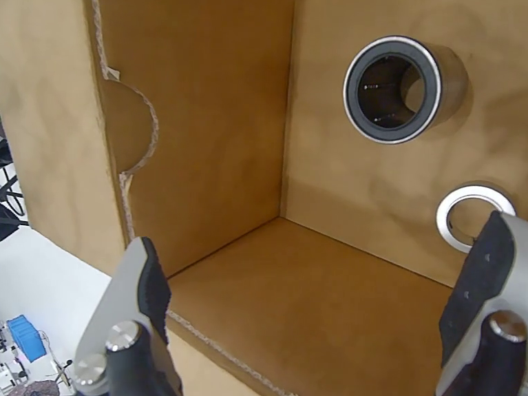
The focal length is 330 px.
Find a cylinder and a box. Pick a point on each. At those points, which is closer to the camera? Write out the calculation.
Cylinder: at (403, 85), depth ≈ 21.6 cm
Box: at (174, 30), depth ≈ 17.8 cm
Compare the depths: 17.8 < 21.6
Answer: box
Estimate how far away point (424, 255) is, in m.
0.262
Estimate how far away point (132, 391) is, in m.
0.069
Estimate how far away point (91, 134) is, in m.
0.177
